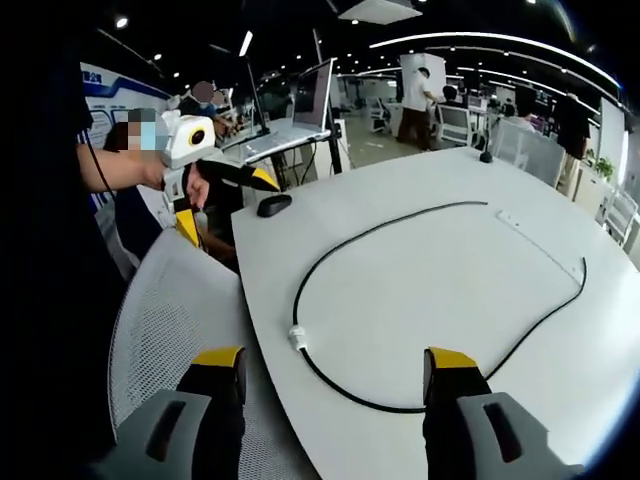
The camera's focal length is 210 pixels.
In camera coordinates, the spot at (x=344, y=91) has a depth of 437.2 cm.
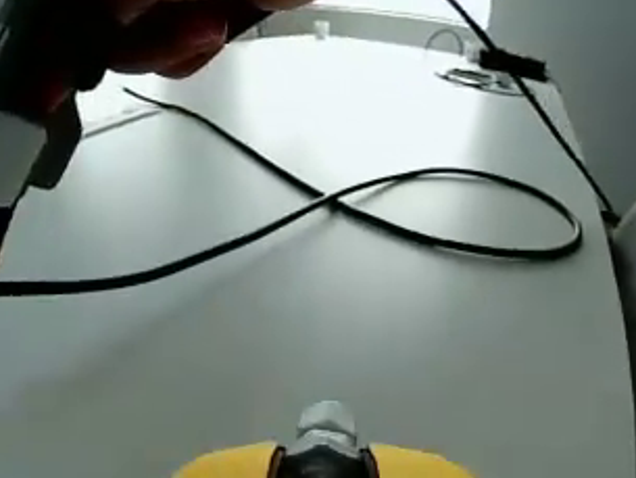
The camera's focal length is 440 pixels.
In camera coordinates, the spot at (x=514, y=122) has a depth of 69.9 cm.
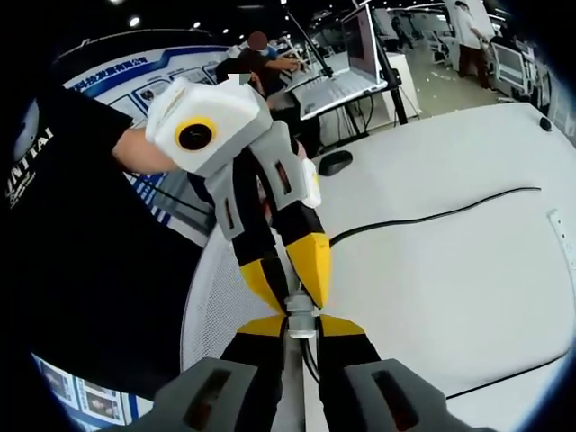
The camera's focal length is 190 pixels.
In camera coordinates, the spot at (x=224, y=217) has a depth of 14.7 cm.
